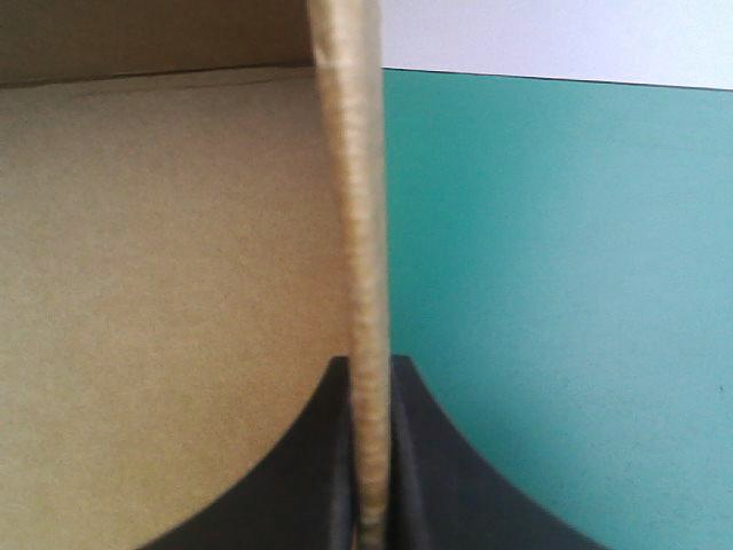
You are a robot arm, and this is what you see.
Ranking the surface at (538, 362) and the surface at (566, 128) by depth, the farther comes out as the surface at (566, 128).
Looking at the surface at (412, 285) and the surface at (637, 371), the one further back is the surface at (412, 285).
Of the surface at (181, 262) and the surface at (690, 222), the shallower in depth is the surface at (181, 262).
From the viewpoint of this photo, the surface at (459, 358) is 39.4cm away.
